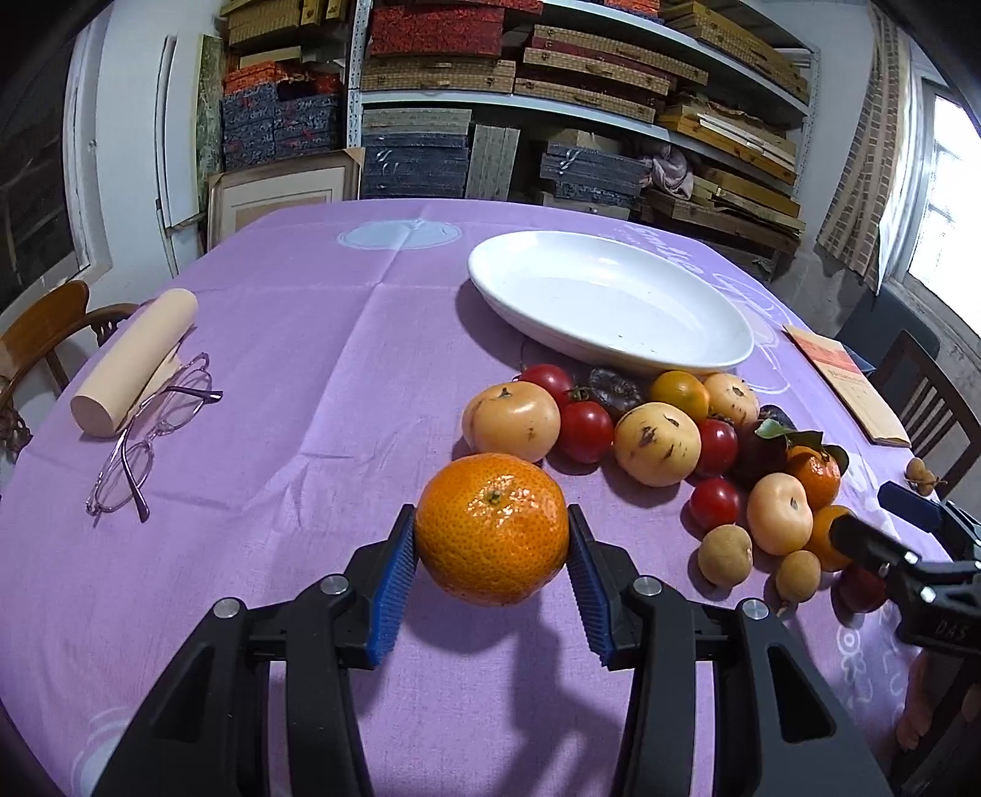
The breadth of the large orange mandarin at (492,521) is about 43 millimetres.
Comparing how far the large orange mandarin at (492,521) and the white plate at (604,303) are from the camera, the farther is the white plate.
